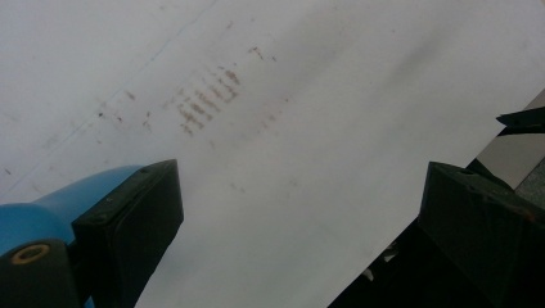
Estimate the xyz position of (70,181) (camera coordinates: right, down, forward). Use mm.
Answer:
(-186, 25, 254)

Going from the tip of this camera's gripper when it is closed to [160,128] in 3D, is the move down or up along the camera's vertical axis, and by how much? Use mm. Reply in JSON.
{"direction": "up", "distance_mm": 31}

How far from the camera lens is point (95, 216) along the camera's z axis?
0.063 m

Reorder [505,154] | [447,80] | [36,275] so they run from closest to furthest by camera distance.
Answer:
[36,275] < [447,80] < [505,154]

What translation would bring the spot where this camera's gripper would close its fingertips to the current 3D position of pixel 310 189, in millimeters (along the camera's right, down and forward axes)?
(29, 28, 169)

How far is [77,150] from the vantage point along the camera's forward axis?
253 mm

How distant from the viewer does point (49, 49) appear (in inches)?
9.66

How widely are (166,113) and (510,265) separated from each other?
25.9 cm

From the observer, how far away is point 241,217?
0.904 feet

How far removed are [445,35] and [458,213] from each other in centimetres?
28.6

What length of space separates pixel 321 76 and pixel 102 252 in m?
0.254

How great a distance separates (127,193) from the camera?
2.96 inches

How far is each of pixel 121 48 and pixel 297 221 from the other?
23.4 cm

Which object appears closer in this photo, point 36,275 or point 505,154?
point 36,275

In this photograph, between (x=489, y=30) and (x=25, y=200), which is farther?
(x=489, y=30)

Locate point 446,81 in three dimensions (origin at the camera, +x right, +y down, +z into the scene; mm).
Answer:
(184, -78, 294)

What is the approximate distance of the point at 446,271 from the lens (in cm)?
38.9

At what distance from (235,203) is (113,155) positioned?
122 mm

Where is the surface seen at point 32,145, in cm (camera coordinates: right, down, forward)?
(-21.5, -0.8, 24.8)

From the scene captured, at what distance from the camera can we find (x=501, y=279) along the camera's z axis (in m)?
0.065

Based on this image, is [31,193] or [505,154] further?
[505,154]

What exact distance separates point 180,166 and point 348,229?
0.182 m

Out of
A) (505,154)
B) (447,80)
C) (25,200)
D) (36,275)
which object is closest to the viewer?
(36,275)

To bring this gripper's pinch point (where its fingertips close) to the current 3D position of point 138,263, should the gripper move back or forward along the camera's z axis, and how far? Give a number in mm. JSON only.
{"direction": "back", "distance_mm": 42}

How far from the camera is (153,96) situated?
258mm

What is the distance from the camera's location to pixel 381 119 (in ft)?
0.944

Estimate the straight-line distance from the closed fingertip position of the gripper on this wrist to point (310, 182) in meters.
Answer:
0.173
